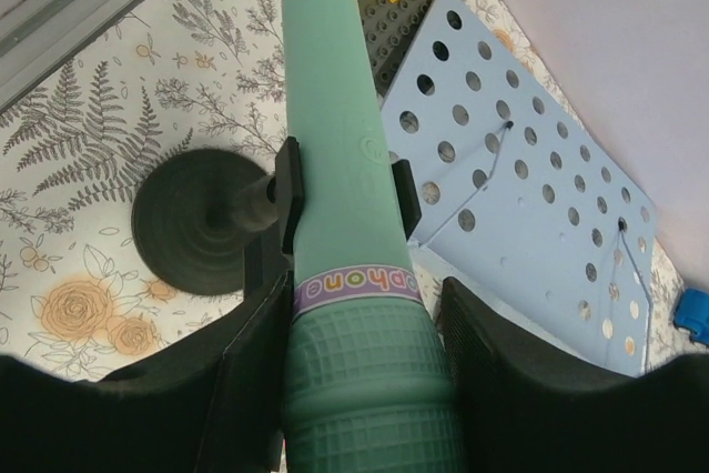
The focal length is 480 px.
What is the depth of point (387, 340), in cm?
10.5
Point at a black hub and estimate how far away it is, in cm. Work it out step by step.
Location: (191, 242)
Edge pixels: (181, 290), (206, 149)
Size in pixels = sqrt((206 - 181)**2 + (290 - 149)**2) = 143 px
True size ~ 10.7 cm
Distance = focal length * true size / size in pixels = 480 * 10.7 / 143 = 35.9 cm
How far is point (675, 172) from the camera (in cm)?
53.7
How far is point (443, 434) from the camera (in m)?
0.097
